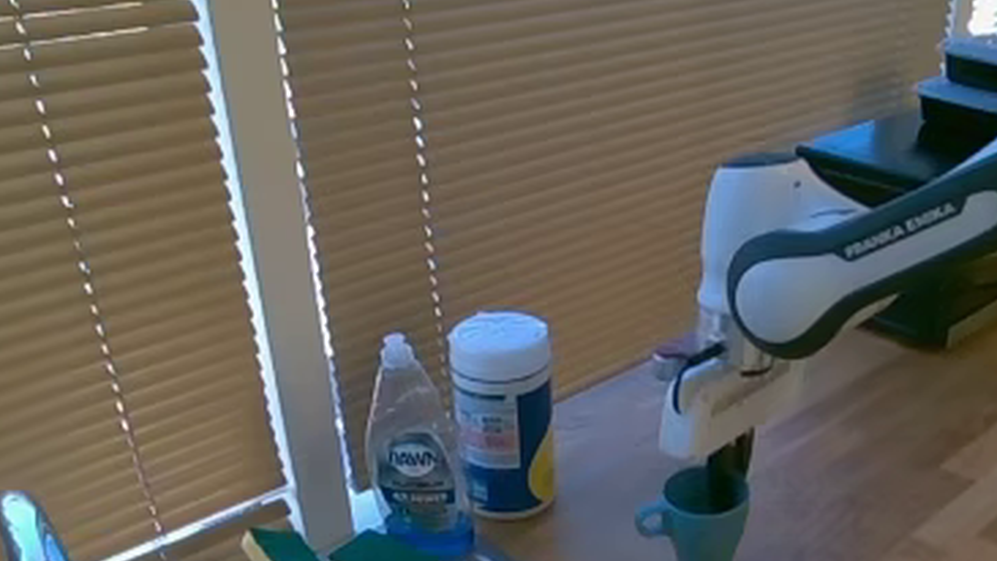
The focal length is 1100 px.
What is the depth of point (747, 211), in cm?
89.9
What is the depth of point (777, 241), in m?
0.810
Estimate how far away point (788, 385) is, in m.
1.059
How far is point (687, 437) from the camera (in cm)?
94.3
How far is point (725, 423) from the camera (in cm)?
98.3
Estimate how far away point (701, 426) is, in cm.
94.9
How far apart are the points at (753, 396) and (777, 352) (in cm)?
17.1
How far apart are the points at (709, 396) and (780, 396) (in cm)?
13.5
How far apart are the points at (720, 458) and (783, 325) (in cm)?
24.1
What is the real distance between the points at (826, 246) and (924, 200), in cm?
7.5
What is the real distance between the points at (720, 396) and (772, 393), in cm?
9.2
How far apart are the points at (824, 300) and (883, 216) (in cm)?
7.3
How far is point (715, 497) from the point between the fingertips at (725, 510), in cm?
2.2
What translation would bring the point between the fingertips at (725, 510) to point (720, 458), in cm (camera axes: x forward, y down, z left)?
-4.5, -5.1, 1.1
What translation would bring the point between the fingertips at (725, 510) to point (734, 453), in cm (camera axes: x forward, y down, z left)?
-4.7, -5.6, -0.2
